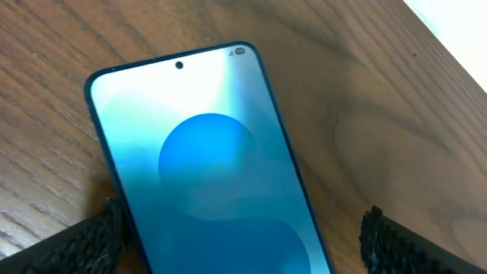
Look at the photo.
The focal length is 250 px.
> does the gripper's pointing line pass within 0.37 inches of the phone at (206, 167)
no
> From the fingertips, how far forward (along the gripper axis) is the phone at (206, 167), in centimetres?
1.5 centimetres
